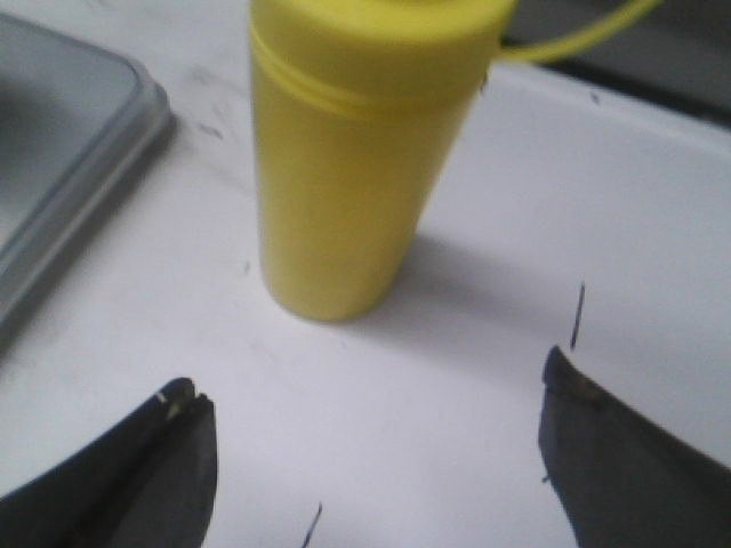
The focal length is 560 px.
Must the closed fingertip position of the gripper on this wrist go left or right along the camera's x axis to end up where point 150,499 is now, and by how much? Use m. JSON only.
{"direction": "left", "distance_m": 0.036}

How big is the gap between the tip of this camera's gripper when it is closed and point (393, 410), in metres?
0.126

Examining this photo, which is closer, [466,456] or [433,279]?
[466,456]

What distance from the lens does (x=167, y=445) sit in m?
0.093

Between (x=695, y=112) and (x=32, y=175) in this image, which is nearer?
(x=32, y=175)

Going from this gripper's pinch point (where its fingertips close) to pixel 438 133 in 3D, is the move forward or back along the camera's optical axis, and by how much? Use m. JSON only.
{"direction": "forward", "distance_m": 0.023}

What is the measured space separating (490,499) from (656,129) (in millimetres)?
244

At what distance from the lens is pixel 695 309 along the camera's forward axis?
28.4 cm

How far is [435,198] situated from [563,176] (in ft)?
0.253

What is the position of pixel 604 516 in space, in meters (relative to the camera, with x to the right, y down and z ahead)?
(0.038, 0.040, 0.088)

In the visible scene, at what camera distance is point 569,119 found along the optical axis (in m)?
0.336

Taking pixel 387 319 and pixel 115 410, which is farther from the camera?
pixel 387 319

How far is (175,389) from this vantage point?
10.5cm

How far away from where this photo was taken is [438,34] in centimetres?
11.4

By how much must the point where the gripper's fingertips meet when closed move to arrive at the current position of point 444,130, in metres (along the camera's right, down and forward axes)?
(0.018, -0.064, 0.024)

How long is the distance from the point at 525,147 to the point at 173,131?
0.193m

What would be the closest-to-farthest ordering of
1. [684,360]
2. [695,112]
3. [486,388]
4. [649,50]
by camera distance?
[486,388] → [684,360] → [649,50] → [695,112]

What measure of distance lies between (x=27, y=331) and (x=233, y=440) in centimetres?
9.6

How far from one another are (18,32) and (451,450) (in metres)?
0.269

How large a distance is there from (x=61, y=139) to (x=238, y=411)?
5.32 inches

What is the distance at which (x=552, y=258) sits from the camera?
0.941 ft

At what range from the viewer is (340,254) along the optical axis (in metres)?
0.193

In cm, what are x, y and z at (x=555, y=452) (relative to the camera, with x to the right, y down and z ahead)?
(3.6, 3.6, 10.6)

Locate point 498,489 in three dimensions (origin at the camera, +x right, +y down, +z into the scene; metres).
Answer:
(0.055, 0.093, 0.229)

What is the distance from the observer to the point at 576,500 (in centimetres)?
9.9

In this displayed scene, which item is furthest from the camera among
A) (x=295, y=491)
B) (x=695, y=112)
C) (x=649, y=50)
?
(x=695, y=112)

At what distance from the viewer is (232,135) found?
11.64 inches
